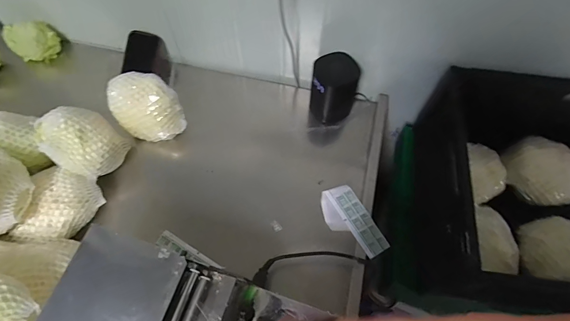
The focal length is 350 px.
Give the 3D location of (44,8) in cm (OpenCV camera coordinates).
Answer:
(-62.1, -39.3, 89.2)

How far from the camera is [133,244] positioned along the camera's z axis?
1.779 feet

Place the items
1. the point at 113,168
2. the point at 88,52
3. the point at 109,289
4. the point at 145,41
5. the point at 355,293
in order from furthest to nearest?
1. the point at 88,52
2. the point at 145,41
3. the point at 113,168
4. the point at 355,293
5. the point at 109,289

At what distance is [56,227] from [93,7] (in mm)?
596

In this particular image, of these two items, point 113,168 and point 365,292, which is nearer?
point 113,168

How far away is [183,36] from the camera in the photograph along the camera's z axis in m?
0.837

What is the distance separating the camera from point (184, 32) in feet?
2.728

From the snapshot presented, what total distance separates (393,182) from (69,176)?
2.365 ft

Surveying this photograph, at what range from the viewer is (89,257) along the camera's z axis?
531mm

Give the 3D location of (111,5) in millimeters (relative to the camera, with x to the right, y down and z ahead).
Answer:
(-463, -413, 919)

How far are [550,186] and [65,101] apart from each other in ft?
3.989

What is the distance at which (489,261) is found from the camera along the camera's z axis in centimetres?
62.9

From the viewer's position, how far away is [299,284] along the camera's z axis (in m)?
0.711

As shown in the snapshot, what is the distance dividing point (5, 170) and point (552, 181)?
1.062m

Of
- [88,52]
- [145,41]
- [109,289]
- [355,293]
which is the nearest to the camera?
[109,289]

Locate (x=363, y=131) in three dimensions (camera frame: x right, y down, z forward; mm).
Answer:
(187, -68, 821)

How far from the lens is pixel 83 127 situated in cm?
68.9

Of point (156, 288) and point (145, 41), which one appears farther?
point (145, 41)

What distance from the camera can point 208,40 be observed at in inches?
32.55

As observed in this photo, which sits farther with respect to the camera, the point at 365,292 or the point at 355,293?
the point at 365,292

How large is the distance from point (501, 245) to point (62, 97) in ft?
3.685

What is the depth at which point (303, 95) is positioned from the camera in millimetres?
892

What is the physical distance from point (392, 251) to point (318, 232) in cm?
17.7
